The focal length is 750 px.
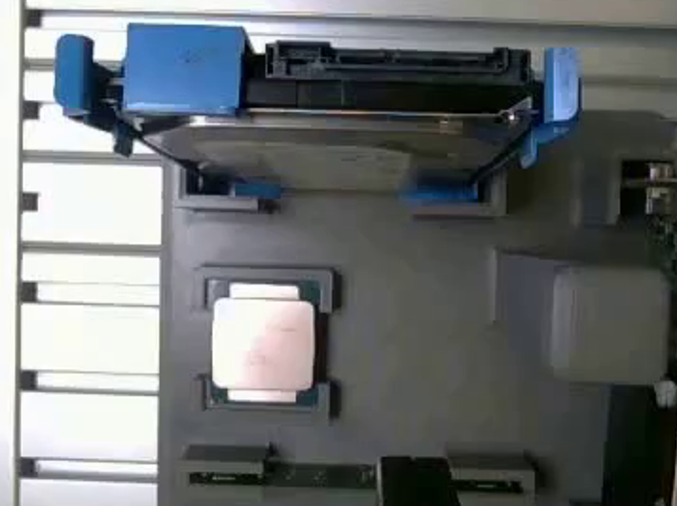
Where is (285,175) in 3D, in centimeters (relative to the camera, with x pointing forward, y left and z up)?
(26.5, 1.9, 2.7)

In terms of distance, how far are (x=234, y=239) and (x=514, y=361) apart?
13.1 centimetres

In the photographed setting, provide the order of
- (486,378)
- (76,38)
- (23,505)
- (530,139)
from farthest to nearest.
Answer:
(23,505)
(486,378)
(530,139)
(76,38)

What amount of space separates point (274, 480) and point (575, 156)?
0.620ft

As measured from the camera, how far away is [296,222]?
32.0cm

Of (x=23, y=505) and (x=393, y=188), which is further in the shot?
(x=23, y=505)

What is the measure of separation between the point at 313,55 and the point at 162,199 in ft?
0.57

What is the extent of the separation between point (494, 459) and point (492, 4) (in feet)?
0.64

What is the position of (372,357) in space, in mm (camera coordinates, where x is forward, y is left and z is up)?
(320, -15, -45)

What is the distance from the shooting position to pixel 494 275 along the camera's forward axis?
316 mm

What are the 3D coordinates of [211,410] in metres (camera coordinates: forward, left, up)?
(0.313, 0.053, -0.066)

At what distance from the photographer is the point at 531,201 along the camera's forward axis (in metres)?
0.32

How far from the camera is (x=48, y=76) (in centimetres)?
33.3

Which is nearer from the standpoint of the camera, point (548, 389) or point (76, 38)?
point (76, 38)

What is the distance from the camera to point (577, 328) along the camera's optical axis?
0.588 feet

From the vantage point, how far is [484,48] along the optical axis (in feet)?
1.07

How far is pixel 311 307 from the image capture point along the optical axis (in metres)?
0.31

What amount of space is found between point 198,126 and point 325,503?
0.666ft

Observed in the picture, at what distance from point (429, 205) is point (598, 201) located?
74 millimetres

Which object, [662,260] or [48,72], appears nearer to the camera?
[662,260]

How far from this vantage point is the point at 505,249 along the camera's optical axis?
31.5 cm

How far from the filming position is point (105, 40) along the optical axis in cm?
33.3

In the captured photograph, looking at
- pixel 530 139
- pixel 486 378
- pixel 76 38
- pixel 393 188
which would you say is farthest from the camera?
pixel 486 378
